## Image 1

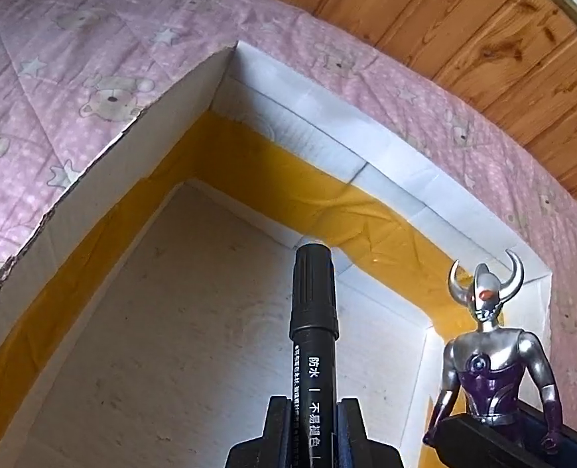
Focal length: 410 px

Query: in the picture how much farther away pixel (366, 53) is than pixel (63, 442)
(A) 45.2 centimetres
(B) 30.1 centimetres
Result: B
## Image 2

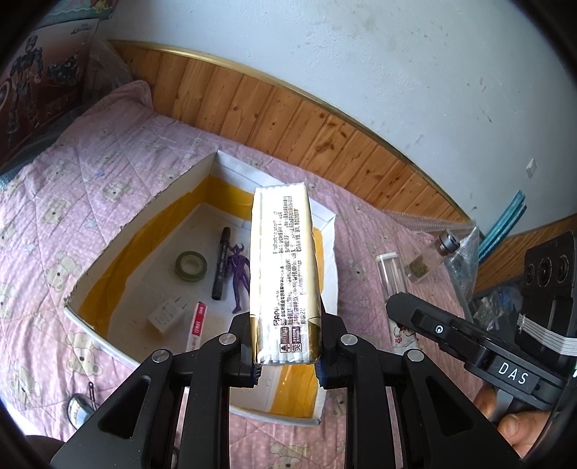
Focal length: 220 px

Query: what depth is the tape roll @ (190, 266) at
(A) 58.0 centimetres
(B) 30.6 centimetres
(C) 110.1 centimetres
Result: B
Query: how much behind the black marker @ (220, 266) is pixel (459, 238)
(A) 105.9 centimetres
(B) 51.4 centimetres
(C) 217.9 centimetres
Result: B
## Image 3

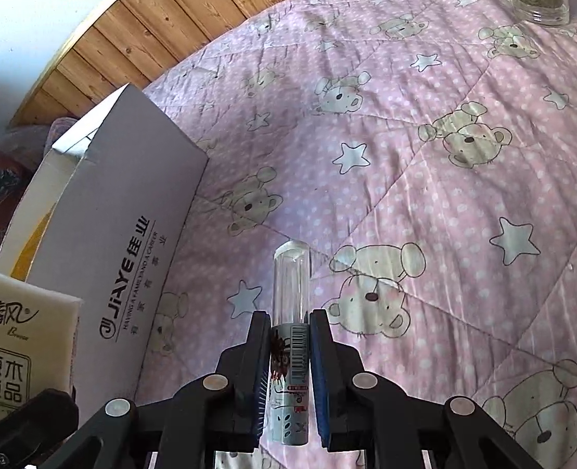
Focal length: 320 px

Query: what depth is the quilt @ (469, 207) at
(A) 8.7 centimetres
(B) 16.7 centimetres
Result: B
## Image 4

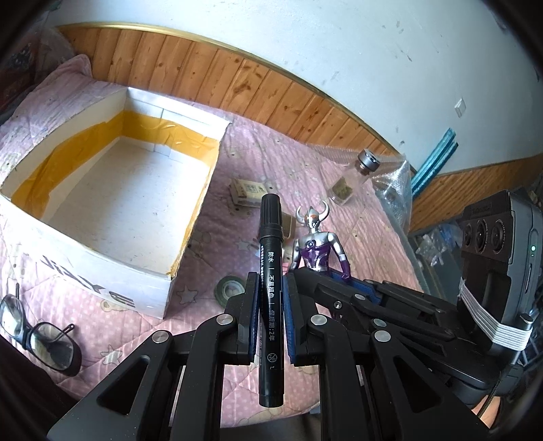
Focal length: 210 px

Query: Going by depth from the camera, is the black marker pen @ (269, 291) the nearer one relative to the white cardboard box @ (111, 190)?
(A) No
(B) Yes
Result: B
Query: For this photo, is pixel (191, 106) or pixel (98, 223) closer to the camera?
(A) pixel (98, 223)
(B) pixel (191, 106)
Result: A
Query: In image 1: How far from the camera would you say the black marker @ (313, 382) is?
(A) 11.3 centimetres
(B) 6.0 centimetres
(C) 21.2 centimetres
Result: A
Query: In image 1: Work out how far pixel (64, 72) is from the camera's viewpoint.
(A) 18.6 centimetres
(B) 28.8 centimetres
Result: B
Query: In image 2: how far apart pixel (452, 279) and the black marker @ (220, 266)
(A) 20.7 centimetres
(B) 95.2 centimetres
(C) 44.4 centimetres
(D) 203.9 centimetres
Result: B
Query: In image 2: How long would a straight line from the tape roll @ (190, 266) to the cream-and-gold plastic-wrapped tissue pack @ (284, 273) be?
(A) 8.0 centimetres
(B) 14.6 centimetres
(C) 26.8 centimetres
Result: C
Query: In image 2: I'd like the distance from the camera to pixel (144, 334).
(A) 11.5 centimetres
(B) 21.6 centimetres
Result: B
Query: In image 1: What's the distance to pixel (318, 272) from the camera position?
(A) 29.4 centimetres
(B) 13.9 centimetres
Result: B
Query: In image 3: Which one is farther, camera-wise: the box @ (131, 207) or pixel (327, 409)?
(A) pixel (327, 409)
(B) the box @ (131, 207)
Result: B
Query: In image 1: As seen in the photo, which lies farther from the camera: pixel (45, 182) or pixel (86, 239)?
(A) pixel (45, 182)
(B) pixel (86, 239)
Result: A
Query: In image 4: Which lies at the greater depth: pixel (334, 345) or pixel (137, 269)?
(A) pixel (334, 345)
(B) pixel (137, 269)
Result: B
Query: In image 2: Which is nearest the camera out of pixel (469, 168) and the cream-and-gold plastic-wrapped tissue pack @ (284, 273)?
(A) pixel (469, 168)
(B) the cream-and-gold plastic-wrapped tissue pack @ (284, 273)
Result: B
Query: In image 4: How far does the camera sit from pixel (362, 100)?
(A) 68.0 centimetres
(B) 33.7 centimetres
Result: A
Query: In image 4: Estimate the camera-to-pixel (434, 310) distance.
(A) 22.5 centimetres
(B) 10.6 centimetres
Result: B
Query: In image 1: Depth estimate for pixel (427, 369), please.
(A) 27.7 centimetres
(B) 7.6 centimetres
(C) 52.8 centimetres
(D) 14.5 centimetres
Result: A
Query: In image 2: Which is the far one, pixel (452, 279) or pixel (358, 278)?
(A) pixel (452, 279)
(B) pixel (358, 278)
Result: A
